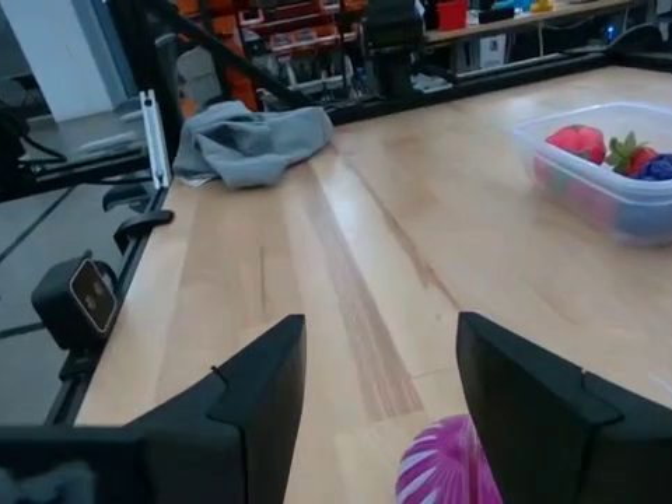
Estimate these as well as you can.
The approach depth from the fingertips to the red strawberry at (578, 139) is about 279 mm.
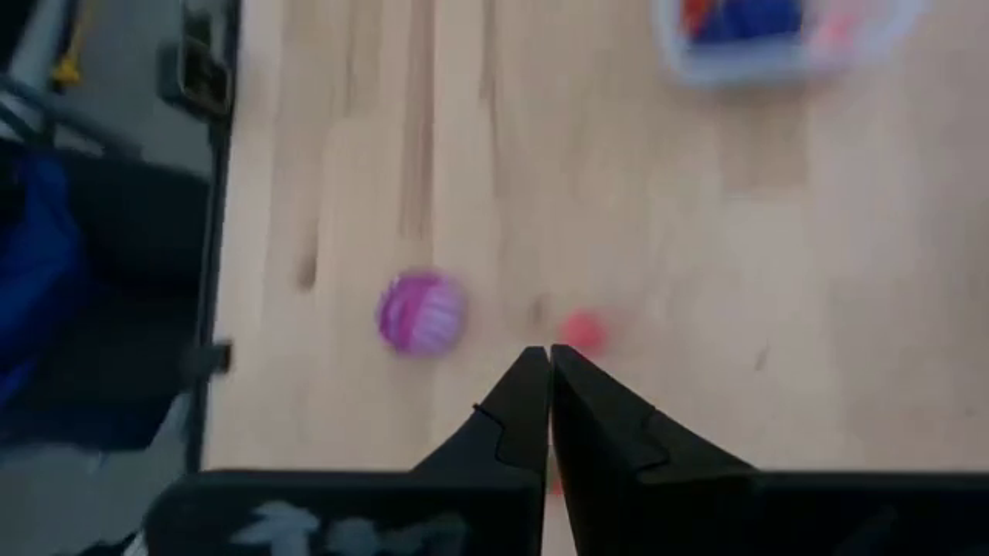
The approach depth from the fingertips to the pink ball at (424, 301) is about 177 mm.
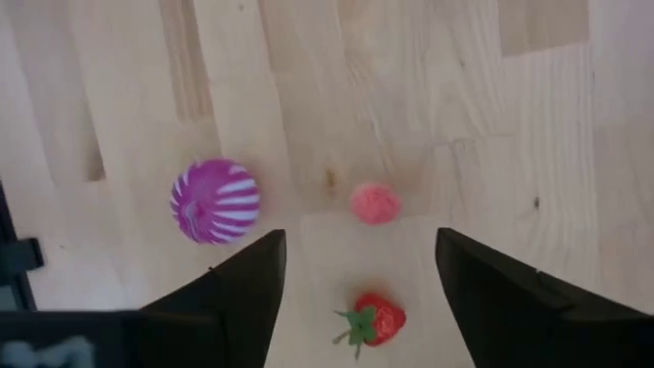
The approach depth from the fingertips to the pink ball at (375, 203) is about 88 mm.
